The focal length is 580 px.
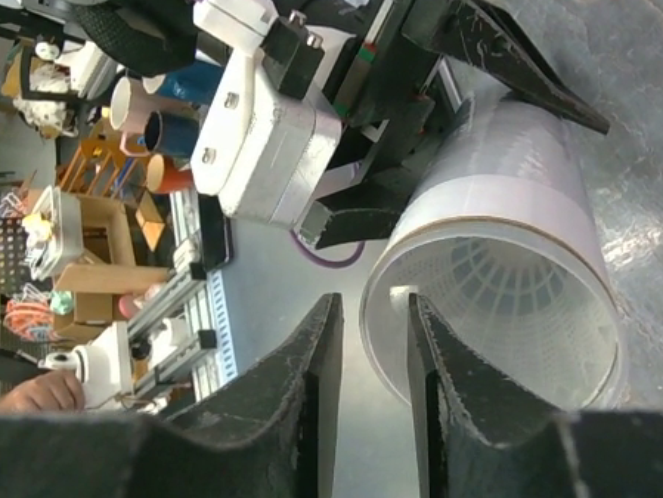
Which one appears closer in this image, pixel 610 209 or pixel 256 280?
pixel 610 209

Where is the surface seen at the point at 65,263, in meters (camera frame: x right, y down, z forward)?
(-1.151, 0.062, 2.616)

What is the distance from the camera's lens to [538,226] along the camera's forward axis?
135 millimetres

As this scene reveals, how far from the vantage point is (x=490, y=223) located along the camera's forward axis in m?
0.139

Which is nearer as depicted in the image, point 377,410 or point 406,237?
point 406,237

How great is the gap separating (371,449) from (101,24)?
508mm

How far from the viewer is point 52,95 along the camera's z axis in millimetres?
1820

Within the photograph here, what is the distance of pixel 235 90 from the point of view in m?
0.180

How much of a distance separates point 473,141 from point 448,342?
12.2 cm

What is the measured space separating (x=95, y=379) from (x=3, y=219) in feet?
9.133

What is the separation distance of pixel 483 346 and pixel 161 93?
0.765m

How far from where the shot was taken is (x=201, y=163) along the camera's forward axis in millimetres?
191

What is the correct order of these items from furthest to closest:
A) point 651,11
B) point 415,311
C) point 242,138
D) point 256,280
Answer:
point 256,280, point 651,11, point 242,138, point 415,311

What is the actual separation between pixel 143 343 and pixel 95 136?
236.2cm

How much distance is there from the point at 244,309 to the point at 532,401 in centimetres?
75.6

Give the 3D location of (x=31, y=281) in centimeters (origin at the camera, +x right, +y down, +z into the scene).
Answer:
(-158.1, 16.9, 319.9)

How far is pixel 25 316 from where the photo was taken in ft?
10.946

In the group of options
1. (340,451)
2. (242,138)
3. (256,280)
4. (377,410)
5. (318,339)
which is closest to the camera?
(318,339)

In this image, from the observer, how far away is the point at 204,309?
0.900 metres

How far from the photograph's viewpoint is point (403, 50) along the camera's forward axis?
218 mm

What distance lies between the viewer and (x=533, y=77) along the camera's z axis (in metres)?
0.233

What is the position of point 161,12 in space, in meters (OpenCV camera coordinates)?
(-0.063, -0.088, 0.218)

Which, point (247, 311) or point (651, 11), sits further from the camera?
point (247, 311)
